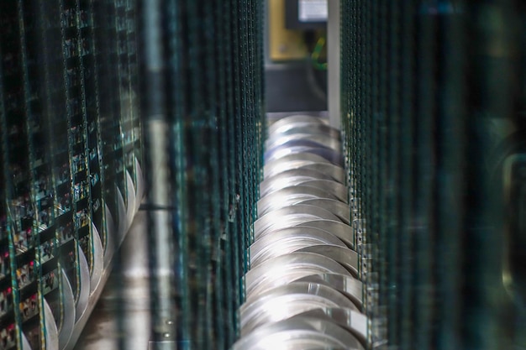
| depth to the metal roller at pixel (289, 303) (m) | 0.92 |
